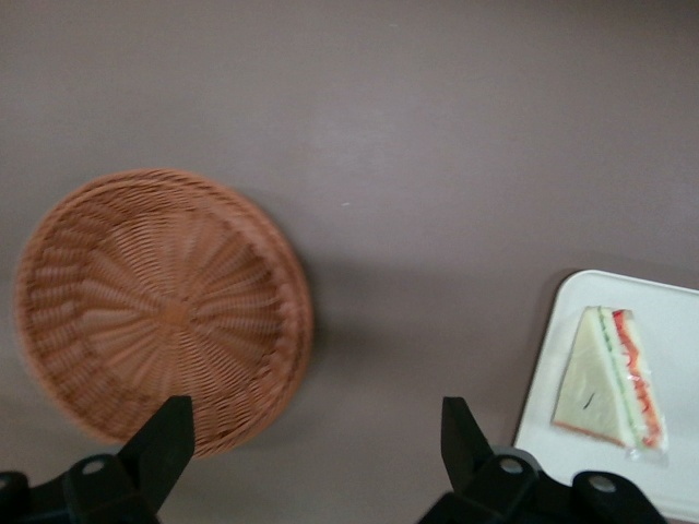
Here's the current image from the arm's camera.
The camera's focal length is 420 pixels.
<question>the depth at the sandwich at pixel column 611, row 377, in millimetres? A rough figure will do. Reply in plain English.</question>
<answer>The sandwich at pixel column 611, row 377 lies at roughly 471 mm from the camera.</answer>
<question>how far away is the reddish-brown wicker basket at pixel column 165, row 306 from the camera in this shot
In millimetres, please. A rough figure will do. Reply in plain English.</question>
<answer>Along the camera's viewing axis, the reddish-brown wicker basket at pixel column 165, row 306 is 456 mm out.</answer>
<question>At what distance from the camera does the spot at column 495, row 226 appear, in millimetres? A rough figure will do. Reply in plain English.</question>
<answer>The estimated depth of the spot at column 495, row 226 from the camera is 451 mm.</answer>
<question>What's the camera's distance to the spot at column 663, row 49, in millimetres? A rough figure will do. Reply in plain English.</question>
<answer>The spot at column 663, row 49 is at a depth of 423 mm.</answer>
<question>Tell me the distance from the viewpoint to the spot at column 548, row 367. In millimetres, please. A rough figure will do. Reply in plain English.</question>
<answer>From the look of it, the spot at column 548, row 367 is 471 mm from the camera.</answer>
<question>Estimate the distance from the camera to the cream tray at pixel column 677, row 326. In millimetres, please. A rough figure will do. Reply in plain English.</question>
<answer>Looking through the camera, the cream tray at pixel column 677, row 326 is about 464 mm away.</answer>
